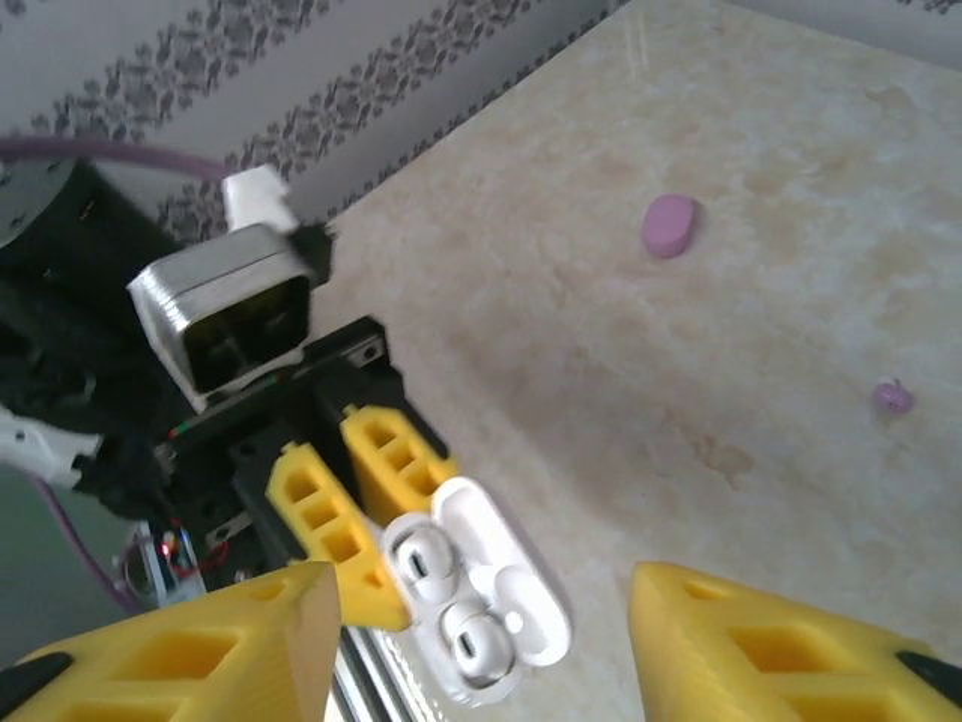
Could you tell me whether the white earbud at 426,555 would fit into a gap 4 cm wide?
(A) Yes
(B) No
(A) Yes

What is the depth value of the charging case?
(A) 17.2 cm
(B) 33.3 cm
(A) 17.2 cm

